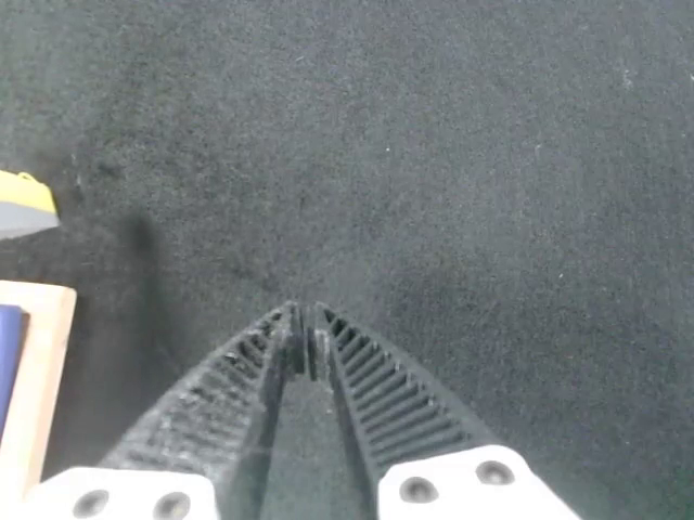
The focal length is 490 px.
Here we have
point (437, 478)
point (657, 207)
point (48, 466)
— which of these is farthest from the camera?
point (657, 207)

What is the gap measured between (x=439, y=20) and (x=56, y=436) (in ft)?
0.685

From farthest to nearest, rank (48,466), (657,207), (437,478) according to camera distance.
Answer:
(657,207), (48,466), (437,478)

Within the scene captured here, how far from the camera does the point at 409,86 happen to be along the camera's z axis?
19.4cm

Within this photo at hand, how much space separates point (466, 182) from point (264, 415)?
4.93 inches

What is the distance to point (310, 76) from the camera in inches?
7.65

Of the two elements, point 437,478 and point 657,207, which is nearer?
point 437,478

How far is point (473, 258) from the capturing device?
7.09 inches

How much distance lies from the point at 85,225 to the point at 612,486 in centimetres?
20.4

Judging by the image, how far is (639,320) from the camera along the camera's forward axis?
0.579ft

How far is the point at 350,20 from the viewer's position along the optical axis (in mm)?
200

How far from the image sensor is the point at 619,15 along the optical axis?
201mm

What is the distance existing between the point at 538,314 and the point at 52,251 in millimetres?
175

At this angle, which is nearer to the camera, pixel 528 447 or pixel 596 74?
pixel 528 447

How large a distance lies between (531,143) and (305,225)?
9.2 centimetres

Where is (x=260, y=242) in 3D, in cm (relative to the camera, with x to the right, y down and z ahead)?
(-2.9, -0.3, 18.0)

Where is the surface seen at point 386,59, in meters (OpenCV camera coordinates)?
(0.018, -0.076, 0.196)

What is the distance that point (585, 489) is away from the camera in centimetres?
16.5

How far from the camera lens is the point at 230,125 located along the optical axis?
189 mm

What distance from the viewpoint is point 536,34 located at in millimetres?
199

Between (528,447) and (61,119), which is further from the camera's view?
(61,119)

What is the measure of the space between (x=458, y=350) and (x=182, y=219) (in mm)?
110

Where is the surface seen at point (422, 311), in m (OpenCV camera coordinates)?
(0.029, 0.022, 0.176)
